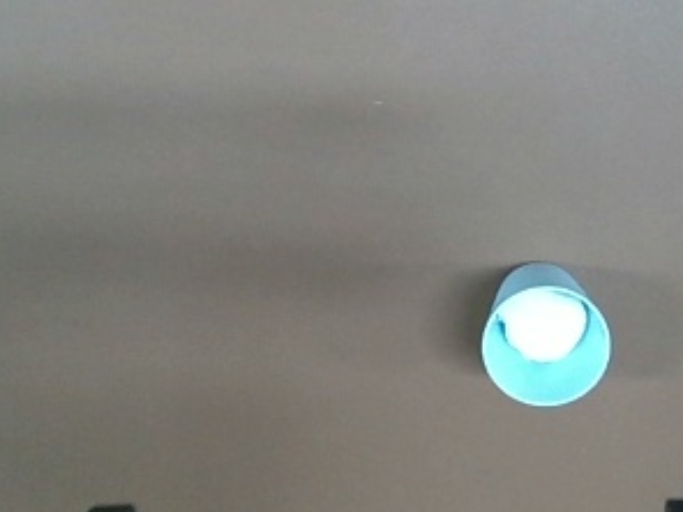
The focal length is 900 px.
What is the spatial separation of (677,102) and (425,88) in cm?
16.4

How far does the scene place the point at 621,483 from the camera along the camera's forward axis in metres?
0.64

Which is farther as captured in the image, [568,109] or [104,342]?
[104,342]

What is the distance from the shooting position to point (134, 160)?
0.62m

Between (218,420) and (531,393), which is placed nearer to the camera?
(531,393)

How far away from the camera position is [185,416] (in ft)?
2.21

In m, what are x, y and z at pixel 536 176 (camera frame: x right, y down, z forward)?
(0.129, -0.053, 0.581)

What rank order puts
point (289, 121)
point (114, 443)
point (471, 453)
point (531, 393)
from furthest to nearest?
point (114, 443), point (471, 453), point (289, 121), point (531, 393)

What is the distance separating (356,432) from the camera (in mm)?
658

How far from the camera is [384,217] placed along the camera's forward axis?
60.7 centimetres

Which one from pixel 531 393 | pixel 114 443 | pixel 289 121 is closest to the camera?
pixel 531 393

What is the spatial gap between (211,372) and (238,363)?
0.02 meters

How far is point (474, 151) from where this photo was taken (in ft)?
1.91

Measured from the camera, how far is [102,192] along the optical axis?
63.4cm

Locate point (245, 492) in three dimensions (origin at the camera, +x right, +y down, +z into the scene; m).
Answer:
(-0.068, 0.173, 0.686)

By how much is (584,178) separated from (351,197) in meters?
0.16

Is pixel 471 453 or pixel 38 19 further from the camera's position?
pixel 471 453

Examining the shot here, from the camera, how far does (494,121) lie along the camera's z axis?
0.57 m

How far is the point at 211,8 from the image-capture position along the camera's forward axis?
58.3cm

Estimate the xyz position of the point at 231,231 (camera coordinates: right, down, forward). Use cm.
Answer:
(-7.3, -1.8, 62.7)

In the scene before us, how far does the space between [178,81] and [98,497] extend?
32.0 centimetres

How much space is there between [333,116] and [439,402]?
0.707 feet

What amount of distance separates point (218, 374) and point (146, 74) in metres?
0.22
